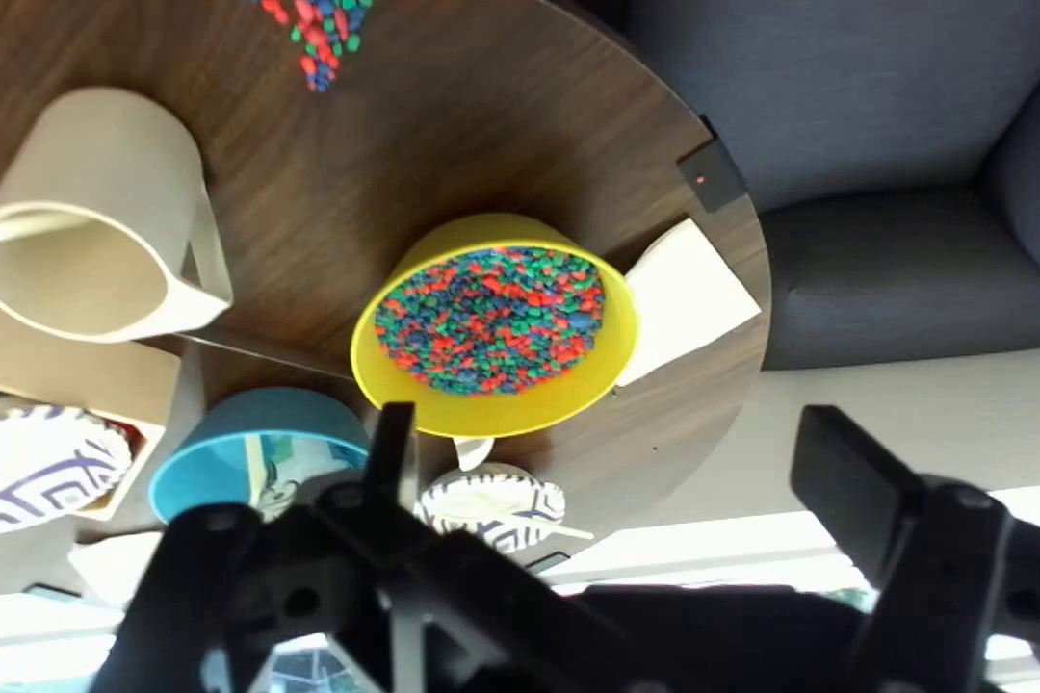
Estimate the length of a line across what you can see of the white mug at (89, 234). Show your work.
Real size ≈ 11.9 cm
Opposite edges: (57, 99), (115, 341)
Size in the image = √((115 - 57)² + (341 - 99)²) = 249 px
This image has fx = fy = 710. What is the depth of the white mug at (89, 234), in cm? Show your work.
Distance from the camera = focal length · real size / size in the image = 710 · 11.9 / 249 = 33.9 cm
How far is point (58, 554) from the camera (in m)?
0.71
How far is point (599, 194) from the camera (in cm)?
42.6
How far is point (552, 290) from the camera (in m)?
0.43
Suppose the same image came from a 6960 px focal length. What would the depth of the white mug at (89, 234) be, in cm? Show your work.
Distance from the camera = focal length · real size / size in the image = 6960 · 11.9 / 249 = 332.6 cm
